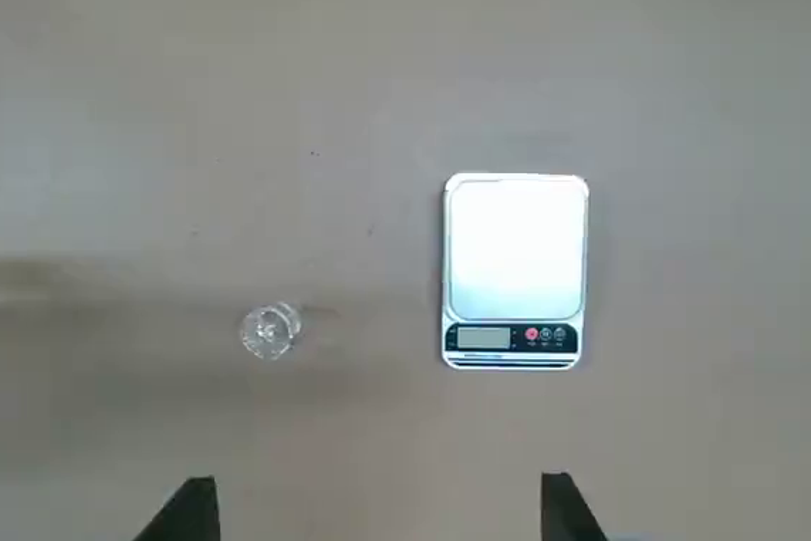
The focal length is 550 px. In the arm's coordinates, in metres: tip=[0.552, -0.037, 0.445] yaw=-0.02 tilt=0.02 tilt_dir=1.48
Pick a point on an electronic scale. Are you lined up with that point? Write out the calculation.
Electronic scale: at (516, 226)
Spot straight below the gripper: (408, 298)
Gap right in the image ≈ 0.109 m
Gap up in the image ≈ 0.075 m
Image right, in the arm's axes = (cos(yaw), sin(yaw)) = (cos(-0.02), sin(-0.02)) = (1.000, -0.020)
Image up, in the arm's axes = (-sin(yaw), cos(yaw)) = (0.020, 1.000)
Move = gap right × image right + gap up × image up = 0.109 × (1.000, -0.020) + 0.075 × (0.020, 1.000) = (0.111, 0.073) m
Goal = tip + move = (0.552, -0.037) + (0.111, 0.073) = (0.663, 0.036) m
Distance to move = √(0.111² + 0.073²) = 0.133 m
Lined up (within 0.02 m)? 0.133 ≥ 0.02, so no
